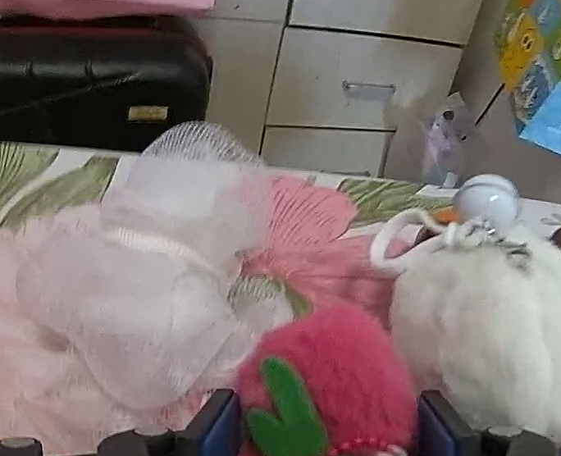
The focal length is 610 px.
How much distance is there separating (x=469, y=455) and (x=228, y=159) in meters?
0.124

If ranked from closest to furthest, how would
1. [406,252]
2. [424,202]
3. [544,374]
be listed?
[544,374]
[406,252]
[424,202]

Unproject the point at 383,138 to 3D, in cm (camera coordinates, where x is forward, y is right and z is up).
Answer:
(112.6, 19.1, 16.9)

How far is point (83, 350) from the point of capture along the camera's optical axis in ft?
0.535

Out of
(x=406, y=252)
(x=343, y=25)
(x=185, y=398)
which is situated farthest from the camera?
(x=343, y=25)

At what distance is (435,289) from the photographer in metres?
0.170

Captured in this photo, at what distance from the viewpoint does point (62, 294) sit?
166 millimetres

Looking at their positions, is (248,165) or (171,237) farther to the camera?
(248,165)

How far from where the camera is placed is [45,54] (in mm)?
672

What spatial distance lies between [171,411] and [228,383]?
1.9 cm

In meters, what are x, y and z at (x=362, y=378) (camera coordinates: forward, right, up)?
(0.127, 0.017, -0.032)

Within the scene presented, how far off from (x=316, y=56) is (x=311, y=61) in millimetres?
12

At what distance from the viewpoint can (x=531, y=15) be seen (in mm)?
733

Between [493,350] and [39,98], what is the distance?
0.651 meters

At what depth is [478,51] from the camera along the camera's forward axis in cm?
102.2

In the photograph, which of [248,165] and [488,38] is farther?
[488,38]

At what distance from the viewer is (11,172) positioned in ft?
0.830

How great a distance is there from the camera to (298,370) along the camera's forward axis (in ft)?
0.434

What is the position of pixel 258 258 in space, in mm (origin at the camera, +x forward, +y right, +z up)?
(242, -9, -12)

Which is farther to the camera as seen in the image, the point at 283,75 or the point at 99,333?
the point at 283,75

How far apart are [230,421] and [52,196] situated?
0.506 feet

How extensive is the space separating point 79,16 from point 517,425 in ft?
2.378

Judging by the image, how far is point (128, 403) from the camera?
0.162 metres
